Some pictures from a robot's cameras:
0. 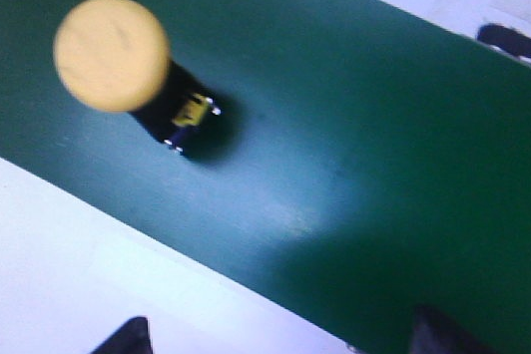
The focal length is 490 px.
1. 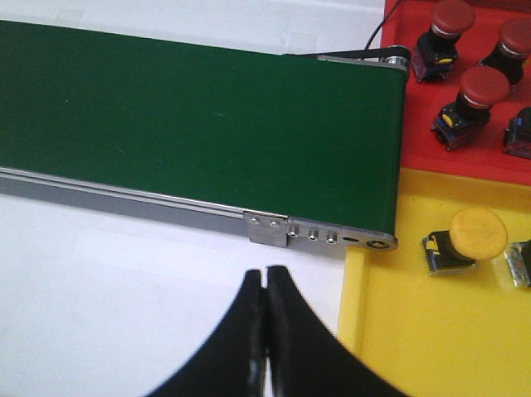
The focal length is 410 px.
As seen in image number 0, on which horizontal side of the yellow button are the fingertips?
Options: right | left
right
